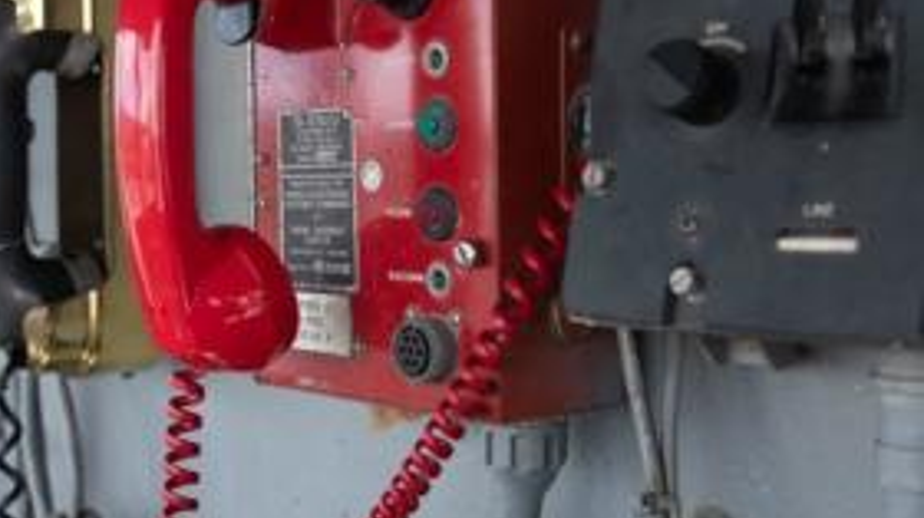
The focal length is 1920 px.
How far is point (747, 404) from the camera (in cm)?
82.8
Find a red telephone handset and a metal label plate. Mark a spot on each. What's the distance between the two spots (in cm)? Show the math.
Red telephone handset: pixel (156, 100), depth ≈ 86.5 cm
Metal label plate: pixel (318, 199), depth ≈ 89.3 cm
Gap in the image plane ≈ 8.5 cm
Depth gap = 89.3 - 86.5 = 2.8 cm
Distance = sqrt(gap in the image plane^2 + depth gap^2) = sqrt(8.5^2 + 2.8^2) = 8.9 cm
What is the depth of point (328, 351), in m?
0.887
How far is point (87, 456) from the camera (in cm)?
128.4
